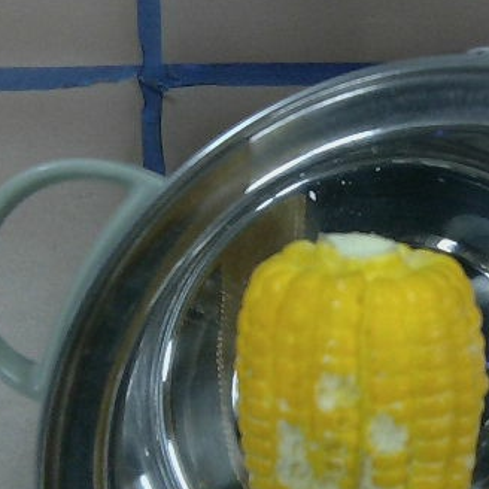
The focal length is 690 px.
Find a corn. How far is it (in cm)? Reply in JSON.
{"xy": [364, 382], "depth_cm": 12.6}
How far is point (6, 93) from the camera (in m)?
0.282
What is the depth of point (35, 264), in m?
0.294
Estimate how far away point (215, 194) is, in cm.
17.2
